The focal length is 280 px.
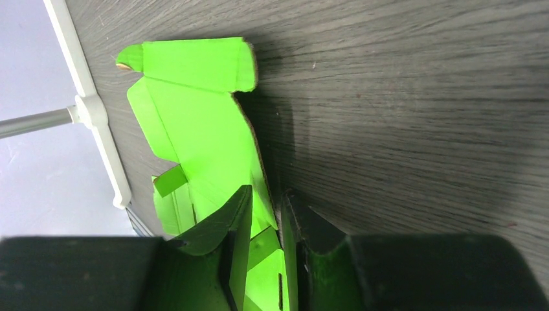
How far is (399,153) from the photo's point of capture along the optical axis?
9.4cm

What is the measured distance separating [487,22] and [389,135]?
0.04 meters

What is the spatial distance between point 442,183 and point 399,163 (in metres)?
0.01

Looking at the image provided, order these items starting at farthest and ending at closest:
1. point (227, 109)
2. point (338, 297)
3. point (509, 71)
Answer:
point (227, 109)
point (509, 71)
point (338, 297)

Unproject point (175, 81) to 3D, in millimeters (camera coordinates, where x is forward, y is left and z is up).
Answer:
(179, 61, 49)

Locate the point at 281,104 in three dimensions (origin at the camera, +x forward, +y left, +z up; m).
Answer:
(0.130, -0.005, 0.025)

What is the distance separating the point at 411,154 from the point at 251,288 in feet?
0.57

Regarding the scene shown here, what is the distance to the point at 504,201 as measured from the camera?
0.08 metres

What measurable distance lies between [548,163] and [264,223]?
0.13 m

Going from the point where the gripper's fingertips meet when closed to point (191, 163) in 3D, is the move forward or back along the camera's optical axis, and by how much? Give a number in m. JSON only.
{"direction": "forward", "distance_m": 0.072}

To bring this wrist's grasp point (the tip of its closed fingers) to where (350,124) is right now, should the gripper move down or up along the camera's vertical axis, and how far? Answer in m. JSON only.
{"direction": "up", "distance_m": 0.031}

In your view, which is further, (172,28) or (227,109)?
(172,28)

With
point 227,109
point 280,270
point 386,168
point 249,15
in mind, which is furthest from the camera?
point 280,270

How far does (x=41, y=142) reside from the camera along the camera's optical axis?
1.756ft

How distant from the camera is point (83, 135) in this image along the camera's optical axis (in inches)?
22.78

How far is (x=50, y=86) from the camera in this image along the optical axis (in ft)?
1.72

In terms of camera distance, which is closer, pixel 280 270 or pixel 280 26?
pixel 280 26

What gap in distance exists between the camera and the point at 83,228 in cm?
61.5

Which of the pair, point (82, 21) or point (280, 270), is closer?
point (280, 270)

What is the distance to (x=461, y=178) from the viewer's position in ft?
0.27

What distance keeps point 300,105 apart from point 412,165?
51 mm

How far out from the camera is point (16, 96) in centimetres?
49.7

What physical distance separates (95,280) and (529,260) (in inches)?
4.03

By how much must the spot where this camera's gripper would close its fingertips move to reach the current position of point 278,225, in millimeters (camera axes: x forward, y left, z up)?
(17, -8, -21)

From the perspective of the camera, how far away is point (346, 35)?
0.308 feet

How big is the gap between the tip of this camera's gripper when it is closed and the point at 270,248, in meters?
0.04

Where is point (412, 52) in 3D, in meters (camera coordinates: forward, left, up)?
(0.080, -0.041, 0.031)
